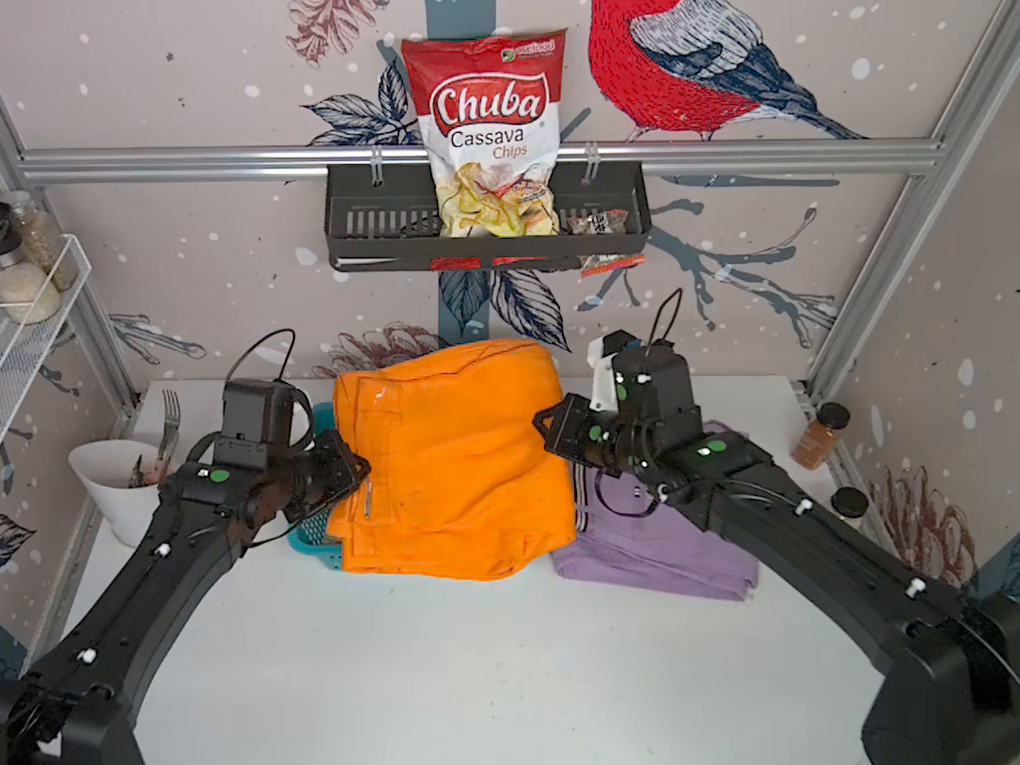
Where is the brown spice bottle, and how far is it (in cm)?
(813, 449), 109.0 cm
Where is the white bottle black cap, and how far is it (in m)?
(850, 502), 0.963 m
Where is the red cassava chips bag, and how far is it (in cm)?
(487, 104), 81.5 cm
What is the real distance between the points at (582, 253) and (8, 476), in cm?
80.6
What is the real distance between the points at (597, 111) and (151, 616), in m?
0.820
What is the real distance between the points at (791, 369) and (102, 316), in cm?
114.1
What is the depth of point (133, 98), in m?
0.907
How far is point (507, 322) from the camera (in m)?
1.206
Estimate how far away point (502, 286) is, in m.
1.154
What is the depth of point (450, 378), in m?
0.895
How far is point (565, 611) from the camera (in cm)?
99.1
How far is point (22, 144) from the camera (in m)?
0.934
